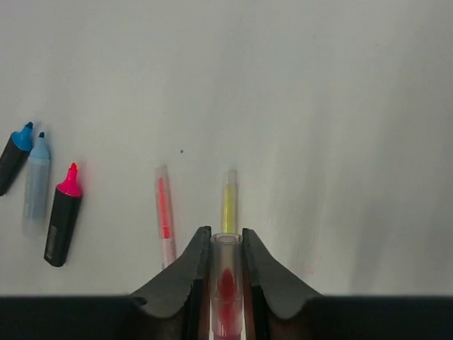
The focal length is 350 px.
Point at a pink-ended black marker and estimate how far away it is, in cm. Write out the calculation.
Position in the image: (61, 215)
Opposite edges: (55, 266), (74, 163)
Span in the image = √((74 − 55)² + (266 − 163)²) = 105 px
Real span ≈ 9.9 cm
Depth = focal length × real span ÷ span in the image = 350 × 9.9 ÷ 105 = 33.0 cm
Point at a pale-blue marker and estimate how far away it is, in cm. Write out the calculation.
Position in the image: (36, 182)
Opposite edges: (33, 235), (42, 131)
Span in the image = √((42 − 33)² + (235 − 131)²) = 104 px
Real span ≈ 10.7 cm
Depth = focal length × real span ÷ span in the image = 350 × 10.7 ÷ 104 = 36.0 cm
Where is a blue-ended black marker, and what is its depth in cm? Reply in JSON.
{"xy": [10, 160], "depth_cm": 35.2}
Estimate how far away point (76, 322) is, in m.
0.033
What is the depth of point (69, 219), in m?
0.311
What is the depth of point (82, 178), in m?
0.314
